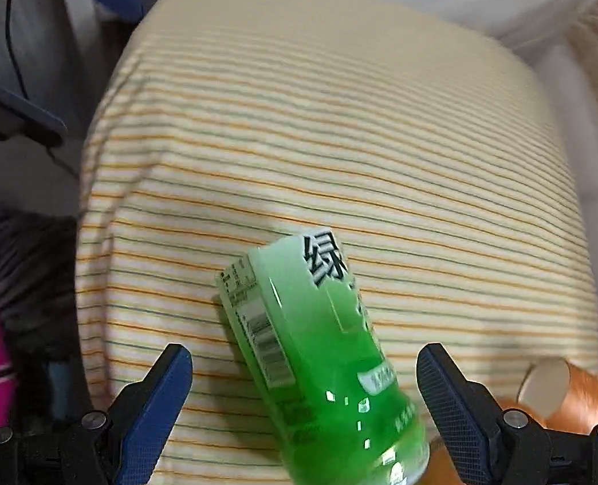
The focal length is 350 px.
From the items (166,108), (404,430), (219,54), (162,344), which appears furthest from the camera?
(219,54)

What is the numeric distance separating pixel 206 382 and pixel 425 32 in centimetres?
36.4

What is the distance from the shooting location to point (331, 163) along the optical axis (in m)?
0.22

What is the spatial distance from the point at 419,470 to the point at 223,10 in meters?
0.33

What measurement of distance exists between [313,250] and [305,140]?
0.11m

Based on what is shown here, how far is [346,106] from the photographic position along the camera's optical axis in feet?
0.77

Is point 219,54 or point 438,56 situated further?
point 438,56

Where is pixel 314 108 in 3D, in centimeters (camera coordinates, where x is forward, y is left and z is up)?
(22.7, -1.0, 9.1)

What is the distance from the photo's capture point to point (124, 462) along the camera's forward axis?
0.06 meters

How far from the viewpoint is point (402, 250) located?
21.1 centimetres

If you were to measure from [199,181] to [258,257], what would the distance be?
3.38 inches

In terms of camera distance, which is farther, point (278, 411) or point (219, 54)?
point (219, 54)

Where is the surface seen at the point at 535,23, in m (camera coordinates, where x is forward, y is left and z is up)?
(0.326, -0.316, 0.300)

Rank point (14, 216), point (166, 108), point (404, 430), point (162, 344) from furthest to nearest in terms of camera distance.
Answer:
1. point (14, 216)
2. point (166, 108)
3. point (162, 344)
4. point (404, 430)

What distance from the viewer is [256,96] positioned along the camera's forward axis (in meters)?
0.22

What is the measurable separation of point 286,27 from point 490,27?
0.31 m

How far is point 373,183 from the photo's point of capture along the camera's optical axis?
0.714ft

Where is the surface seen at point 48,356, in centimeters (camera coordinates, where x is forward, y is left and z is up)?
(26.3, 24.2, -10.7)

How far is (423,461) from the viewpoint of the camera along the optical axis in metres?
0.12

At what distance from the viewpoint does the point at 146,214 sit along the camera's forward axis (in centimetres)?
18.0

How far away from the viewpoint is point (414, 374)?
189 mm

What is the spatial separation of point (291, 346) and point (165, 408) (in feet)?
0.17

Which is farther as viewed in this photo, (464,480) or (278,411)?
(278,411)
